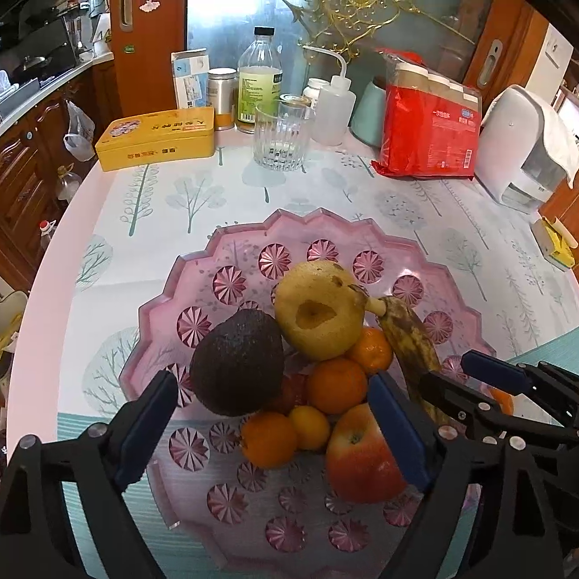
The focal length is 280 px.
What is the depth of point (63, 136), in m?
0.942
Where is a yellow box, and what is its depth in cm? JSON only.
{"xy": [183, 133], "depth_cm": 32.1}
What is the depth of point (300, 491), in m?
0.160
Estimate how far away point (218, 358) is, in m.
0.146
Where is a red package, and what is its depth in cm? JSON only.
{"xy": [430, 133], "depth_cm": 32.4}
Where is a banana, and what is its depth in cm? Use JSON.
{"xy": [405, 334], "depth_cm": 18.2}
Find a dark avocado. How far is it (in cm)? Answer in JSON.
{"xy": [238, 362], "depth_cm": 14.8}
